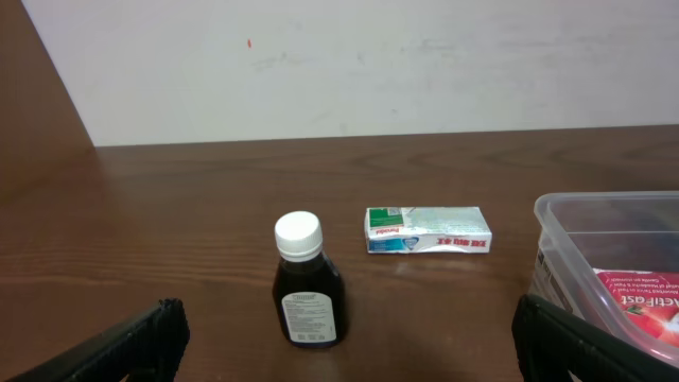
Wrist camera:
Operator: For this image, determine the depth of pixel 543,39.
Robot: about 49.9 cm
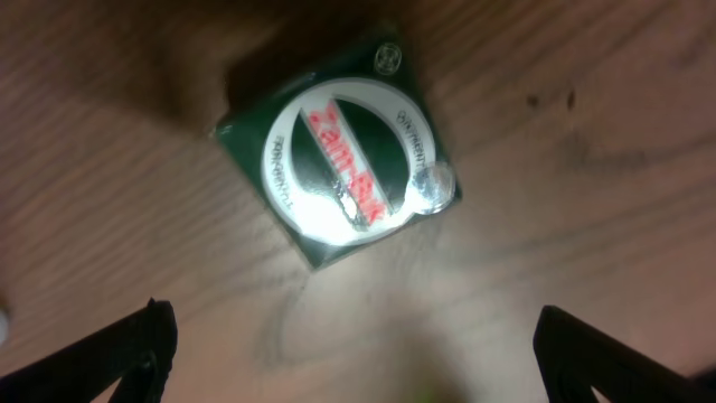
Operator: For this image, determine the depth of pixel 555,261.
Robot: about 17.3 cm
